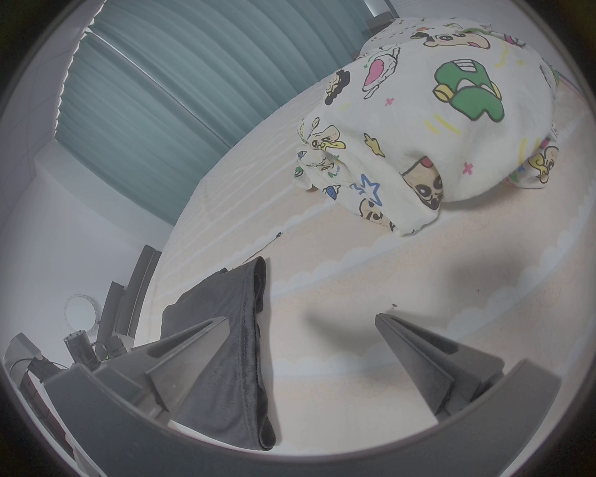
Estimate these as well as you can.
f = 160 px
Depth of pixel (209, 244) from the viewer? Use mm. No need to be exact.
Answer:
341 mm
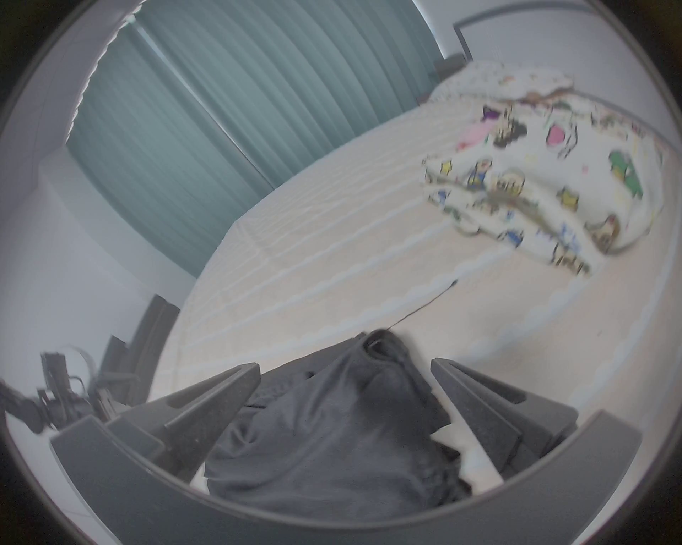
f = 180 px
Depth of pixel (416, 167) from the viewer? Use mm. No need to be exact.
Answer:
345 mm
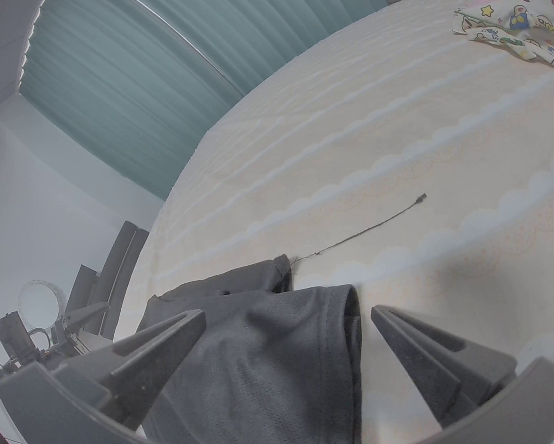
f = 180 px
Depth of pixel (390, 258) from the viewer? Use mm. No need to be exact.
Answer:
95 mm
